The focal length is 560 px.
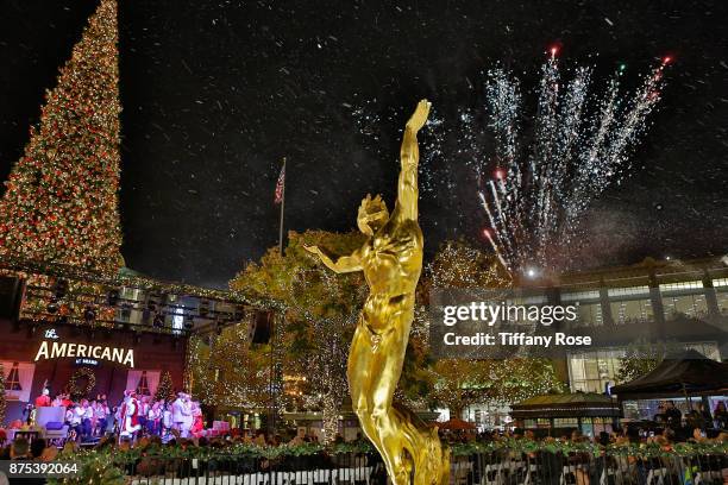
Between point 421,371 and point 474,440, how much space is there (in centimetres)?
1100

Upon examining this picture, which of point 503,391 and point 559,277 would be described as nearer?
point 503,391

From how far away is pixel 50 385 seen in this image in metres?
21.3

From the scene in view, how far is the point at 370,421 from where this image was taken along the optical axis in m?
4.46

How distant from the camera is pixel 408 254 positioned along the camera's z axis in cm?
477

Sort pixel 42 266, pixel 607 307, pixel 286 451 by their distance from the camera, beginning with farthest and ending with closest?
pixel 607 307, pixel 42 266, pixel 286 451

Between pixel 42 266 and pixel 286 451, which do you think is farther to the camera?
pixel 42 266

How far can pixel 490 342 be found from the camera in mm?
23516

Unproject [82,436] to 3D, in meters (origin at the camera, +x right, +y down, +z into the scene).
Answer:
(-8.48, 5.86, 16.84)

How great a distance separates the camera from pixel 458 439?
13820mm

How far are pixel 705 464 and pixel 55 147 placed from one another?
70.9 ft

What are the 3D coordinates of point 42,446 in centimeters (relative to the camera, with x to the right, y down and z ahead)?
(-495, 314, 860)

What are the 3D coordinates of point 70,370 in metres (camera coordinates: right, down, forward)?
(-11.59, 5.05, 22.08)

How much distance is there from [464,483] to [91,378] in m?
17.1

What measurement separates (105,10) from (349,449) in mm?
20791

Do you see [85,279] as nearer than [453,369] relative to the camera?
Yes

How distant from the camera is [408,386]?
1884 centimetres

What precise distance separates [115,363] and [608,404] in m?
17.4

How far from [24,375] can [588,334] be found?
1247 inches

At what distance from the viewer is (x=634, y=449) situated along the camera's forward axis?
26.9 ft

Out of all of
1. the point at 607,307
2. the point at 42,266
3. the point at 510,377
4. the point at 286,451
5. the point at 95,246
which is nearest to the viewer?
the point at 286,451

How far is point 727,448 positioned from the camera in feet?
26.1

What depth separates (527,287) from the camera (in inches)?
1443
